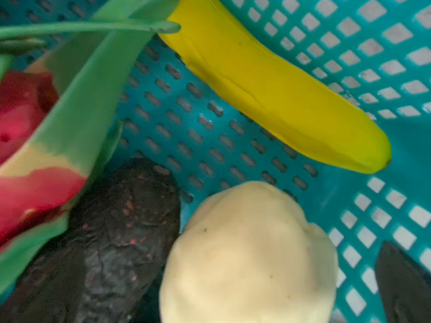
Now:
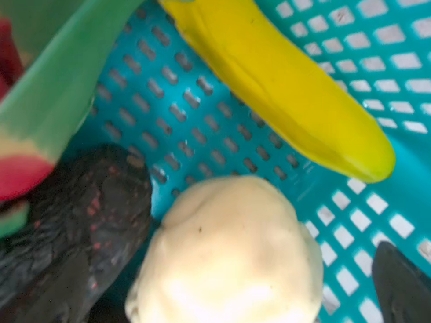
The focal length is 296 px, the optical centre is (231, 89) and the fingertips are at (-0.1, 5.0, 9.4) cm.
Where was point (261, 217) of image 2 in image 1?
[259, 213]
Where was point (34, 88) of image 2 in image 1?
[64, 114]
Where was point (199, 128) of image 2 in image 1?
[215, 148]
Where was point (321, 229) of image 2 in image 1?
[345, 233]
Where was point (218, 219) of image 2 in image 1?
[220, 218]
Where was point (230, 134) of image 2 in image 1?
[245, 150]
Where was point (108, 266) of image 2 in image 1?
[145, 261]
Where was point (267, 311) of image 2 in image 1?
[268, 300]
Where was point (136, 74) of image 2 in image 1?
[157, 106]
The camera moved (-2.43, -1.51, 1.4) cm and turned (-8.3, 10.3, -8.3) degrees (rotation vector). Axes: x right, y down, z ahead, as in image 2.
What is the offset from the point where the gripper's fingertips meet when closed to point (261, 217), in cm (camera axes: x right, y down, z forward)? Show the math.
In image 1: (259, 213)
Lens distortion: small
Corrected for the turn = (259, 213) rotated by (8.3, -10.3, 8.3) degrees = (191, 164)
Disparity in x = 191 − 261 = -70 px
Pixels from centre = 191 − 231 = -40 px
Depth = (focal length × move right − pixels from centre × move ahead) ÷ disparity = (296 × (-2.43) − (-40) × 1.4) ÷ (-70) = (-719.28 − (-56)) ÷ (-70) = -663.28 ÷ (-70) = 9.5 cm
Right of the camera ≈ 1.0 cm
Down from the camera ≈ 3.8 cm
Offset = (right, down, depth) − fingertips = (1.0, 3.8, 9.5) − (-0.1, 5.0, 9.4) = (1.1, -1.2, 0.1) cm
Is that point where the fingertips would close? maybe
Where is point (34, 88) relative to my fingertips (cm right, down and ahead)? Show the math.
In image 1: (64, 114)
Lens distortion: small
Corrected for the turn = (64, 114) rotated by (8.3, -10.3, 8.3) degrees = (-15, 40)
Disparity in x = -15 − 34 = -49 px
Pixels from centre = -15 − 231 = -246 px
Depth = (focal length × move right − pixels from centre × move ahead) ÷ disparity = (296 × (-2.43) − (-246) × 1.4) ÷ (-49) = (-719.28 − (-344.4)) ÷ (-49) = -374.88 ÷ (-49) = 7.7 cm
Right of the camera = (x − centre x) × depth ÷ focal length = (34 − 231) × 7.7 ÷ 296 = -5.1 cm
Down from the camera = (y − centre y) × depth ÷ focal length = (88 − 89) × 7.7 ÷ 296 = 0.0 cm
Offset = (right, down, depth) − fingertips = (-5.1, 0.0, 7.7) − (-0.1, 5.0, 9.4) = (-5.0, -5.0, -1.7) cm
Is that point where the fingertips would close? no
